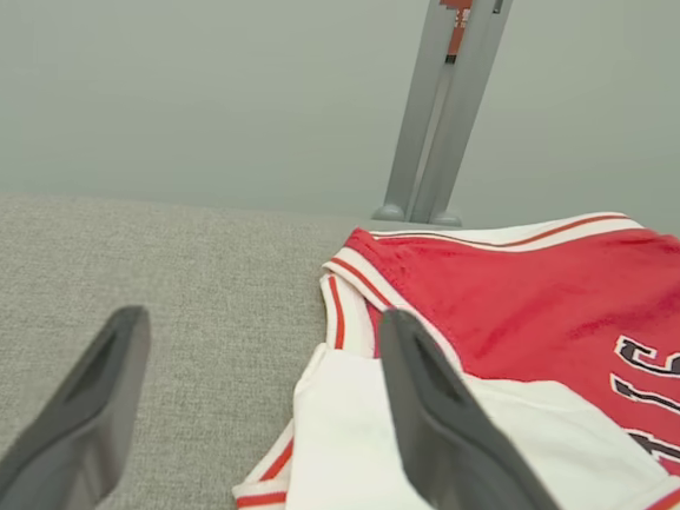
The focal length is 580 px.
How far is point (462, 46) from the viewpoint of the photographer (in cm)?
63.8

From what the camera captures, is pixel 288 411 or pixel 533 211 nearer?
pixel 288 411

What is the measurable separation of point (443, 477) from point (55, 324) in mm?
216

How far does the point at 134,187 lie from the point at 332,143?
0.240 meters

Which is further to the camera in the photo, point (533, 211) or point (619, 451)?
point (533, 211)

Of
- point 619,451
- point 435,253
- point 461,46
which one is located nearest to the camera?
point 619,451

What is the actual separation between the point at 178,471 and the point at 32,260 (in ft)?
0.531

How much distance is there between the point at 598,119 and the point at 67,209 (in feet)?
1.897

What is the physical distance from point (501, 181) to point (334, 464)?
0.587m

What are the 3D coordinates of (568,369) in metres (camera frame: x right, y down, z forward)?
(0.097, 0.050, 0.263)

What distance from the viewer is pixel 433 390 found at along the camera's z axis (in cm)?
8.7

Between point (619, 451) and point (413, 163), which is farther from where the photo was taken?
point (413, 163)

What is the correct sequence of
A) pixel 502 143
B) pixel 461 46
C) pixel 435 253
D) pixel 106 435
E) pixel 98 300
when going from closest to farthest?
pixel 106 435
pixel 98 300
pixel 435 253
pixel 461 46
pixel 502 143

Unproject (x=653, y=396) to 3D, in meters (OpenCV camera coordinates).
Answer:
(0.132, 0.061, 0.262)

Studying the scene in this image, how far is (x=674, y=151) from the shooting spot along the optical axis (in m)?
0.723

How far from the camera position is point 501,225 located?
2.466 feet

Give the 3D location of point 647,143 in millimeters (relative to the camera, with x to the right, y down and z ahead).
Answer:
(340, -124, 712)

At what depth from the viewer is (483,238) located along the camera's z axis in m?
0.349

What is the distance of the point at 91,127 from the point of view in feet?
2.059

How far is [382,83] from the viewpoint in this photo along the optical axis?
650 millimetres

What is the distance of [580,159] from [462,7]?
22.7cm

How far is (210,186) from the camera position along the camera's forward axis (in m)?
0.682

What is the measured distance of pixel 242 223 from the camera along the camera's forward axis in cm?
37.0
